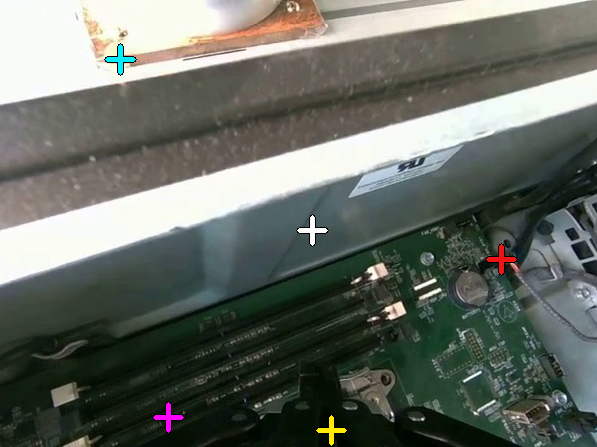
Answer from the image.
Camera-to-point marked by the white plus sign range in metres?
approximately 0.12 meters

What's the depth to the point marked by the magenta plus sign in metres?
approximately 0.16 meters

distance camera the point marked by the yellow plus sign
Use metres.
approximately 0.11 meters

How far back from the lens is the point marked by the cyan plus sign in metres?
approximately 0.23 meters

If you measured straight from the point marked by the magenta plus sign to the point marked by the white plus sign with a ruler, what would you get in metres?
approximately 0.11 meters

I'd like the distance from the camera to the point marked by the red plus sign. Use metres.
approximately 0.21 meters

